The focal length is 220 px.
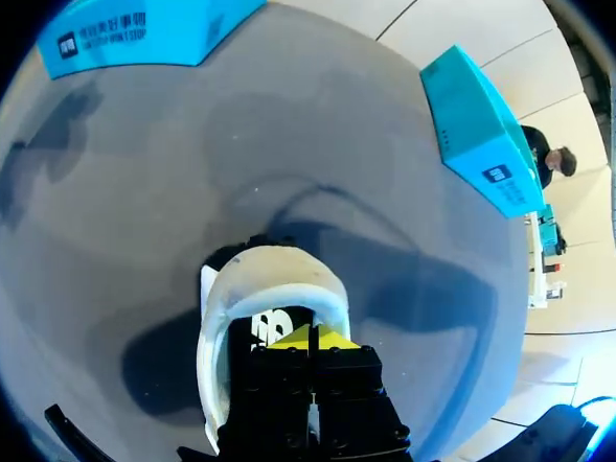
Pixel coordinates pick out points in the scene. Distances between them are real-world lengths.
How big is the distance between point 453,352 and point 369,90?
1.465ft

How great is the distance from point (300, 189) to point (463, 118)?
1.079 feet

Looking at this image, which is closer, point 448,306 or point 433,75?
point 448,306

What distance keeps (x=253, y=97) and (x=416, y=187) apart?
24.3 cm

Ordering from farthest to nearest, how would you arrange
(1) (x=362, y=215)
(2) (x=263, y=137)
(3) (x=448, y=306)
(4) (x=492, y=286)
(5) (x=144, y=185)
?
(4) (x=492, y=286)
(3) (x=448, y=306)
(1) (x=362, y=215)
(2) (x=263, y=137)
(5) (x=144, y=185)

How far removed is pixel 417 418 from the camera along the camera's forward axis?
0.212 metres

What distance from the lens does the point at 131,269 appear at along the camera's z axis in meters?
0.142

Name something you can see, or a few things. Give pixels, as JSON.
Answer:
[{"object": "white collar", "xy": [280, 275]}]

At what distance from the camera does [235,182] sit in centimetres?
19.1

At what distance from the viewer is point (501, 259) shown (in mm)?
377

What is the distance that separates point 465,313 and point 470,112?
1.144 feet

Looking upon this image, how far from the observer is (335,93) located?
0.262 metres

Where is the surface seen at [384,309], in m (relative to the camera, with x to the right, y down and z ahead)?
(0.084, 0.087, 0.222)

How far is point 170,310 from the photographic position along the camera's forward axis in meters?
0.149

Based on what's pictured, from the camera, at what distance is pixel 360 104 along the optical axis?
0.903 feet

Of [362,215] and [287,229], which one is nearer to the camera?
[287,229]

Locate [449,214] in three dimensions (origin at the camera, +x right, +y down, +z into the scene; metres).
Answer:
(0.226, -0.029, 0.302)

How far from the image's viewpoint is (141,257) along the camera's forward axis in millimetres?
148
